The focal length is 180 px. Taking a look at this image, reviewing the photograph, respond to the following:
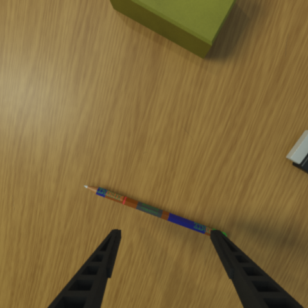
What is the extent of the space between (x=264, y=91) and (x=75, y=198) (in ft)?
0.62

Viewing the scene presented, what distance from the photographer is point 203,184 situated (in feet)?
0.53

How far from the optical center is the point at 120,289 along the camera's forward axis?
185 mm

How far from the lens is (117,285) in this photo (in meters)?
0.18

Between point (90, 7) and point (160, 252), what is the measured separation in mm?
219

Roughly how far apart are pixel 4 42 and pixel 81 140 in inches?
3.96

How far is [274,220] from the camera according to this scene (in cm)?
16.4

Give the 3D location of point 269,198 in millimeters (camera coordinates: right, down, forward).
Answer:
(100, 39, 160)

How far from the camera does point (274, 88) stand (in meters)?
0.14

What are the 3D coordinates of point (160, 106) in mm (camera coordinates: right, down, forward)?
(5, -39, 152)

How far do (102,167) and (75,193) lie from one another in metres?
0.04

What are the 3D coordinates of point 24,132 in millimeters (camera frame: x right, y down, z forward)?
(-116, -19, 162)

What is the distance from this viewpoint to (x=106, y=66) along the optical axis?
14.8 cm

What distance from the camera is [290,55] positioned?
0.460 ft

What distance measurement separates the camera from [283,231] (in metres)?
0.17

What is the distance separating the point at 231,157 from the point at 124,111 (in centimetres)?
9.9

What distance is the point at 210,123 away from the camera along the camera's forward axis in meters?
0.15

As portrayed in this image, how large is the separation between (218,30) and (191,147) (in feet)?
0.27
